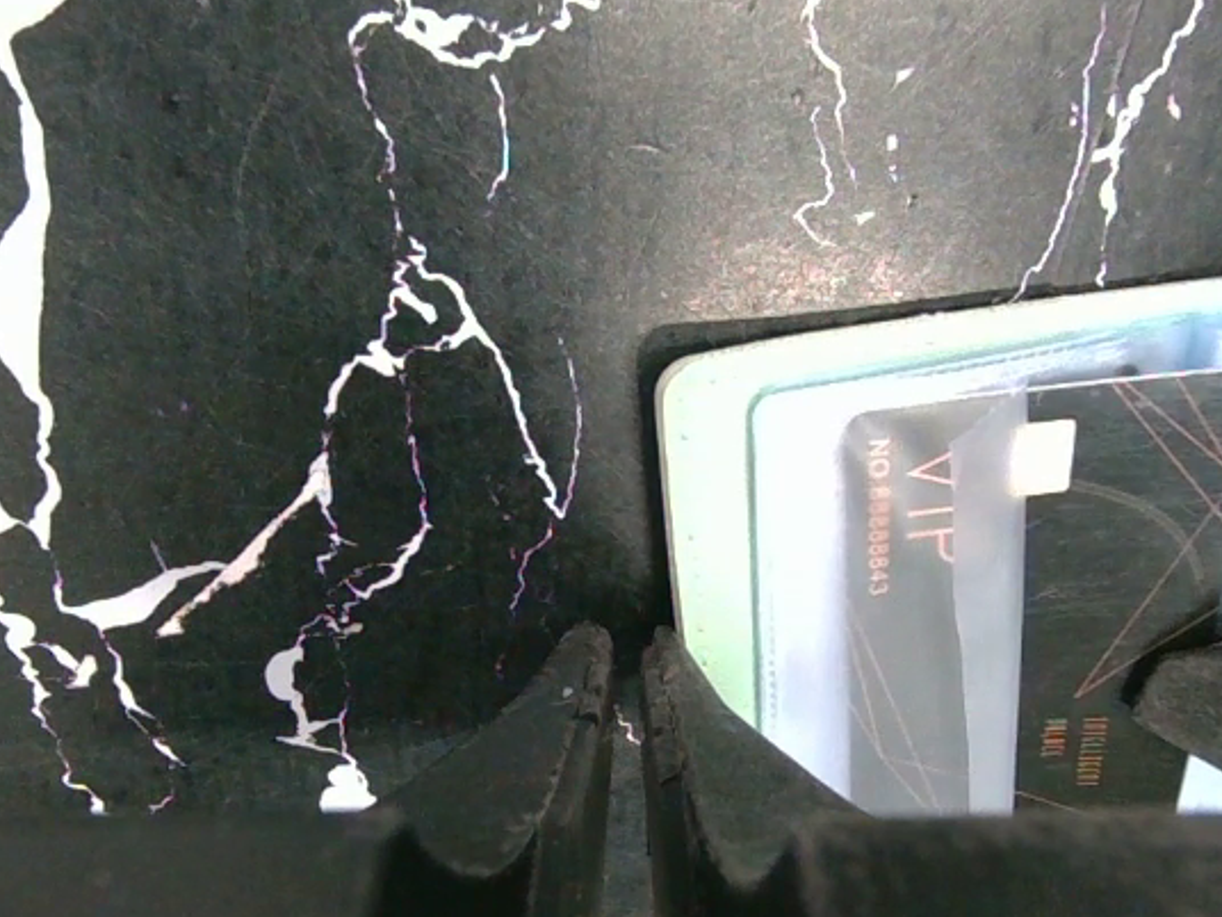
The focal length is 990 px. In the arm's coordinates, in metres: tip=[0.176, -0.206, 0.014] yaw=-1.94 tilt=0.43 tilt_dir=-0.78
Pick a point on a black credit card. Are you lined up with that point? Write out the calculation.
Black credit card: pixel (1104, 541)
Where the gripper would land: (622, 639)
Gap right in the picture ≈ 0.070 m
Gap up in the picture ≈ 0.016 m
Picture right, in the arm's axes = (cos(yaw), sin(yaw)) = (cos(-1.94), sin(-1.94)) = (-0.361, -0.933)
Picture up, in the arm's axes = (-sin(yaw), cos(yaw)) = (0.933, -0.361)
Move = gap right × picture right + gap up × picture up = 0.070 × (-0.361, -0.933) + 0.016 × (0.933, -0.361) = (-0.010, -0.071) m
New position = tip + move = (0.176, -0.206) + (-0.010, -0.071) = (0.166, -0.277) m
Distance to move = √((-0.010)² + (-0.071)²) = 0.072 m
Lined up (within 0.02 m)? 0.072 ≥ 0.02, so no
